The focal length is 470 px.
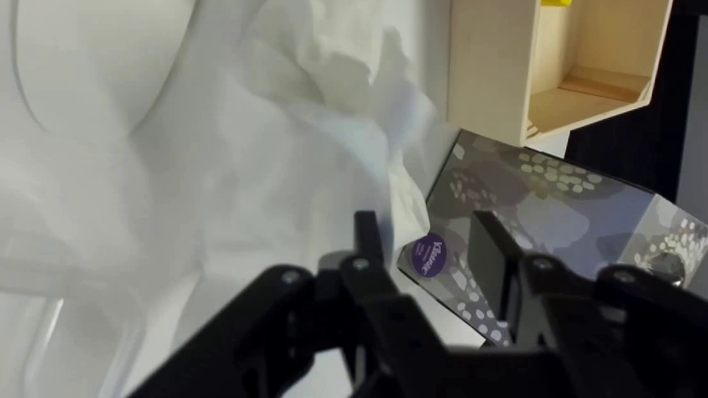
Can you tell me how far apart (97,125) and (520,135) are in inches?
8.66

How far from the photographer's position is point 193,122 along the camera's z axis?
225mm

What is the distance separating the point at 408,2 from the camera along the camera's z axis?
27.0 cm

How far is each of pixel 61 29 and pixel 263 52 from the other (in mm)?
86

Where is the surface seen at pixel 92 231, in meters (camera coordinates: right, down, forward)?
(-0.124, 0.015, 0.218)

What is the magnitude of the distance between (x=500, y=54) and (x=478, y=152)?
0.069m

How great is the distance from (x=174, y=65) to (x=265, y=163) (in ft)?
0.210

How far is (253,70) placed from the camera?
0.230m

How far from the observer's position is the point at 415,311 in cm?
9.9

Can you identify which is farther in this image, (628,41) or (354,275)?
(628,41)

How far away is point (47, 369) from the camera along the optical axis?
9.06 inches

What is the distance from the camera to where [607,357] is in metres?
0.086

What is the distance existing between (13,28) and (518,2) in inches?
9.15

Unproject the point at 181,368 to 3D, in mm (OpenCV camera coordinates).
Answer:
(-32, 32, 87)

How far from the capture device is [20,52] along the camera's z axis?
0.178 m

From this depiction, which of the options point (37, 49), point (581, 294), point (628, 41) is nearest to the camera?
point (581, 294)

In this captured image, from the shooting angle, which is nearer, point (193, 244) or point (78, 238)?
point (78, 238)

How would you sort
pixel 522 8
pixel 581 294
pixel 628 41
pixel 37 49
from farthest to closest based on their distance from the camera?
pixel 628 41 > pixel 522 8 > pixel 37 49 > pixel 581 294

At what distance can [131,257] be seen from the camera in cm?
23.4

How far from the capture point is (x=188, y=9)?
20.5cm

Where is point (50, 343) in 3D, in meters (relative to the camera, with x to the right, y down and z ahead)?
(-0.148, 0.071, 0.226)

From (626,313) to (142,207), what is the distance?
0.204 metres

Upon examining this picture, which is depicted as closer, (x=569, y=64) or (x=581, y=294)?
(x=581, y=294)
